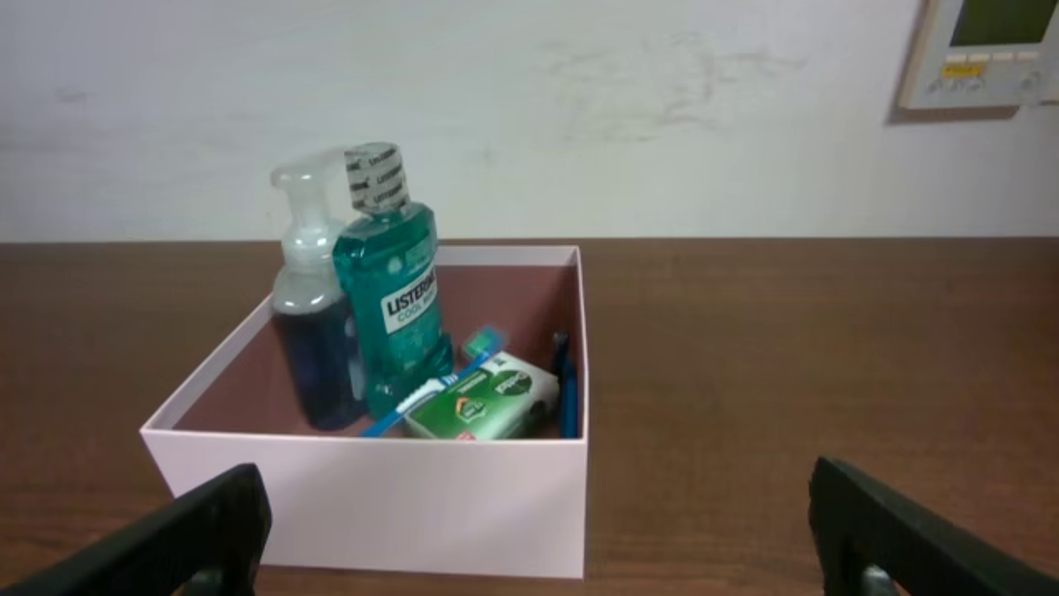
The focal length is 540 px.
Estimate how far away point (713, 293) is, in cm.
50.2
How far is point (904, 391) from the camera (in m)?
0.37
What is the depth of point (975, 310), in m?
0.46
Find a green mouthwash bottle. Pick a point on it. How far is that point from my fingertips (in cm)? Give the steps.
Where the fingertips would meet: at (523, 494), depth ≈ 9.5 cm
Green mouthwash bottle: at (388, 242), depth ≈ 30.2 cm
Ahead = object depth - fingertip depth = 30.2 - 9.5 = 20.7 cm
Right of the fingertips ≈ -7.7 cm
Down from the fingertips ≈ -6.5 cm
Distance = sqrt(ahead^2 + right^2 + down^2) = sqrt(20.7^2 + (-7.7)^2 + (-6.5)^2) = 23.0 cm
